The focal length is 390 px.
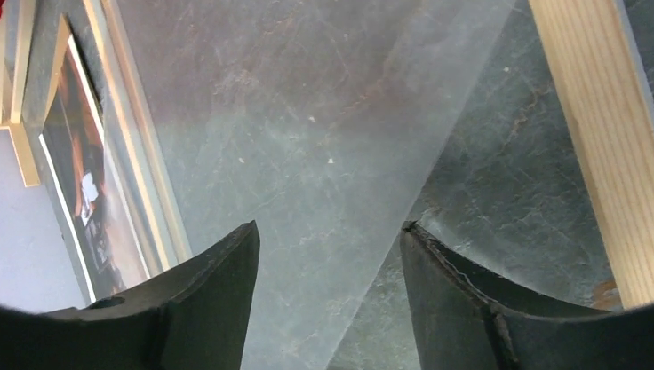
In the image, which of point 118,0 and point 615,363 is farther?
point 118,0

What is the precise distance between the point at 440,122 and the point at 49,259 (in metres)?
0.851

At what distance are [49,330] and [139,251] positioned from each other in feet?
1.322

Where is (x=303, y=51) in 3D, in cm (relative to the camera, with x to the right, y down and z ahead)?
(-1.2, -6.6, 19.2)

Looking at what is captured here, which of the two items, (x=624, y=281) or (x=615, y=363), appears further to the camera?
(x=624, y=281)

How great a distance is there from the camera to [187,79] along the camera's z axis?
27.7 cm

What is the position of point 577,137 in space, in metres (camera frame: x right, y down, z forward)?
(0.072, -0.014, 0.109)

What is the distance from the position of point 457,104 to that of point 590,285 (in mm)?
76

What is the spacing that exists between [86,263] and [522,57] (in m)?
0.663

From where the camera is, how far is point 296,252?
0.228 m

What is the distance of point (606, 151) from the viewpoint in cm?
10.2

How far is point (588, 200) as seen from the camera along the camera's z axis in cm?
11.9

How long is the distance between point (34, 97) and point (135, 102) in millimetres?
449

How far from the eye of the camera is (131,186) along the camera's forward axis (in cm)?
39.6

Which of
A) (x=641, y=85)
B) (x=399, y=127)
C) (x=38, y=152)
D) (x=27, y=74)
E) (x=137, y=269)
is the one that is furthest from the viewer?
(x=38, y=152)

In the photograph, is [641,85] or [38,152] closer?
[641,85]

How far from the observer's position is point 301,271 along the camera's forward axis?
0.229 metres

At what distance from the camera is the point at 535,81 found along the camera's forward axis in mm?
123

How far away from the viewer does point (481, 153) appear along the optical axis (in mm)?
140

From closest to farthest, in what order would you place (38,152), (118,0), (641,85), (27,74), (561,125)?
(641,85), (561,125), (118,0), (27,74), (38,152)

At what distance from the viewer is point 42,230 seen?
75.8 cm

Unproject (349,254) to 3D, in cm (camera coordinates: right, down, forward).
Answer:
(1.2, 3.6, 19.8)

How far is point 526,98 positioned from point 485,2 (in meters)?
0.036
